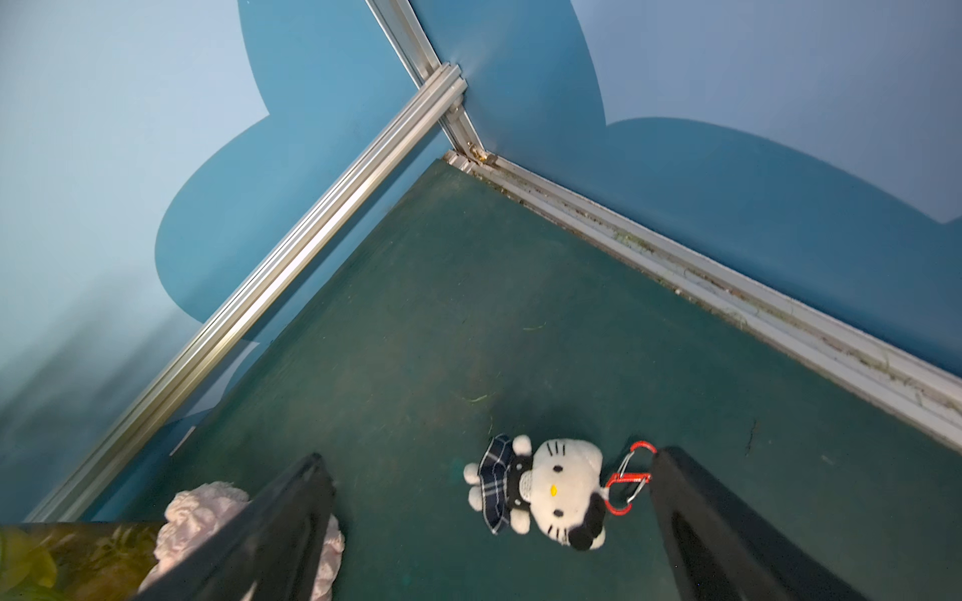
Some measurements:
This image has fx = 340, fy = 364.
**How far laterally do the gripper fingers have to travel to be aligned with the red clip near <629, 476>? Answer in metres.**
Right 0.104 m

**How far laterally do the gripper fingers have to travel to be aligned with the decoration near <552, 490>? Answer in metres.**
Right 0.044 m

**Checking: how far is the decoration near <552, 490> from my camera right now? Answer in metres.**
0.237 m

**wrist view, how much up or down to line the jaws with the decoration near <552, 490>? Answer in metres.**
Down 0.140 m

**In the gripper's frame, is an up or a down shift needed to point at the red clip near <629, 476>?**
Down

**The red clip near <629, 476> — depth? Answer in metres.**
0.252 m

